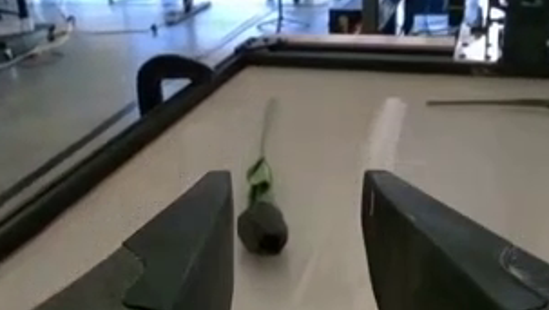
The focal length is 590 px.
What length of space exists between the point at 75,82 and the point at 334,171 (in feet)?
10.909

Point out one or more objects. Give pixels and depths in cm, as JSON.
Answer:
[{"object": "dark tulip bud", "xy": [260, 227], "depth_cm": 40.3}]

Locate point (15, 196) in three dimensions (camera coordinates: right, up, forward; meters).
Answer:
(-1.023, -0.163, 2.278)

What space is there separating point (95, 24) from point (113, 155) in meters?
4.583

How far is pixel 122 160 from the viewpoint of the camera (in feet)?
1.815

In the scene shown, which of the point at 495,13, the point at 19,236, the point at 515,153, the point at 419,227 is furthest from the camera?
the point at 495,13

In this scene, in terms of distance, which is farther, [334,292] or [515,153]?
[515,153]

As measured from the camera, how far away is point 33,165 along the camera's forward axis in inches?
99.02

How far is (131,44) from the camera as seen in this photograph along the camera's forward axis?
4259mm

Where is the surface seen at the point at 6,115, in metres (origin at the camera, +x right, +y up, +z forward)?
(-1.456, 0.215, 3.093)

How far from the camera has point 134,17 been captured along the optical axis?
15.973ft

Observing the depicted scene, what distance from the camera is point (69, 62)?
3930mm

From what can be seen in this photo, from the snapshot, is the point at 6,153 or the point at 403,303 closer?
the point at 403,303

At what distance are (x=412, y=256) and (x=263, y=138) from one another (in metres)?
0.508

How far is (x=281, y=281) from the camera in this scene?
383 mm

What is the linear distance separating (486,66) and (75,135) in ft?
7.939

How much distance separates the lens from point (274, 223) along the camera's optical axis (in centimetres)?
40.6

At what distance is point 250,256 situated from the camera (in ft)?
1.342
